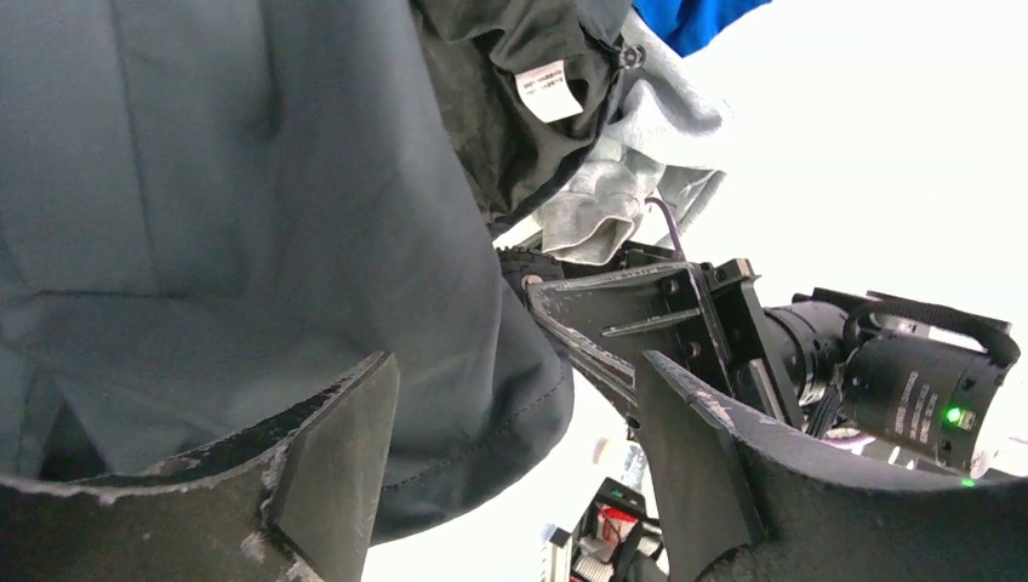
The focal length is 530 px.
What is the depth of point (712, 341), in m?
0.224
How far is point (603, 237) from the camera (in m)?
0.480
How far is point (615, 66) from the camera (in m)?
0.379
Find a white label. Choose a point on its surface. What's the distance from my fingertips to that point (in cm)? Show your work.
Where the fingertips would meet: pixel (515, 358), depth ≈ 14.9 cm
White label: pixel (544, 91), depth ≈ 35.9 cm
Forward = object depth - fingertip depth = 35.9 - 14.9 = 21.0 cm
Right of the fingertips ≈ 1.7 cm
Down from the fingertips ≈ -15.7 cm
Straight-line distance = √(forward² + right² + down²) = √(21.0² + 1.7² + (-15.7)²) = 26.3 cm
